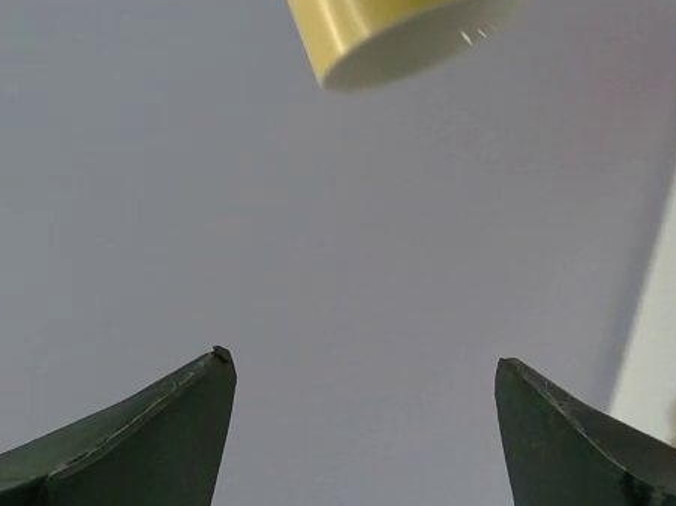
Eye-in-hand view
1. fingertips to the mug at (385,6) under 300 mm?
yes
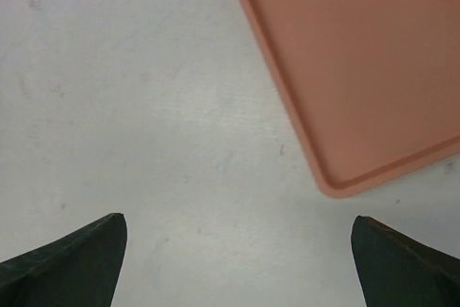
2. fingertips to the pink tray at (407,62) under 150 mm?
no
